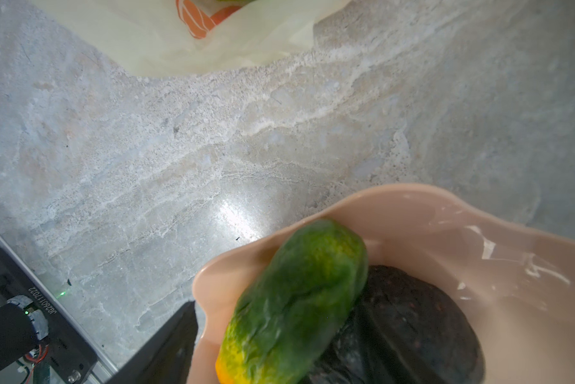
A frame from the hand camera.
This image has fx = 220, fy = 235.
Aiming the tool tip at the black avocado located at (411, 325) without moving forward requires 0.060m to the right and 0.007m down.
